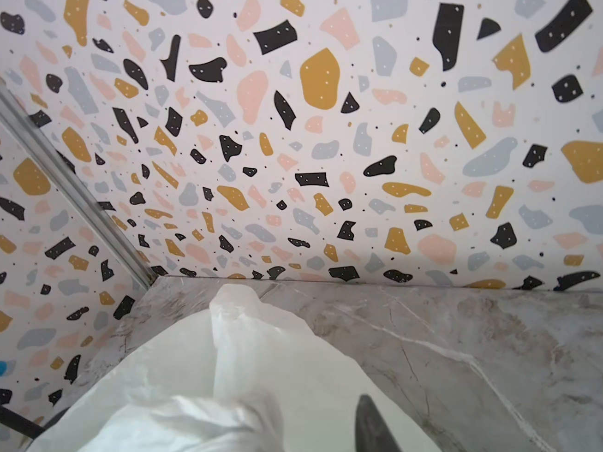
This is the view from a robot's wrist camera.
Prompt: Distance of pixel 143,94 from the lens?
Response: Pixel 143,94 sits about 495 millimeters away.

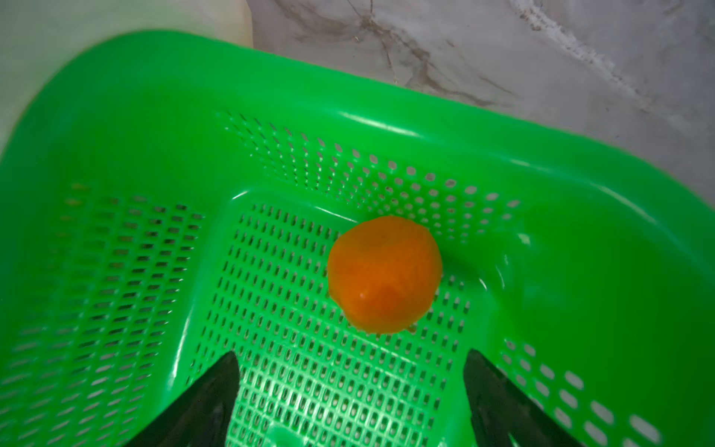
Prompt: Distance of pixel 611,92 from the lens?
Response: Pixel 611,92 sits about 155 millimeters away.

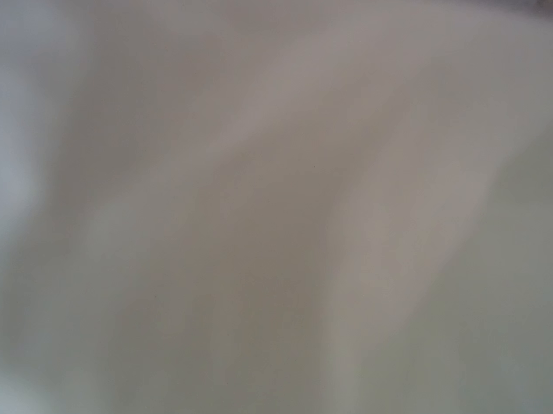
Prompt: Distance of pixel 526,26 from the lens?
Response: Pixel 526,26 sits about 217 millimeters away.

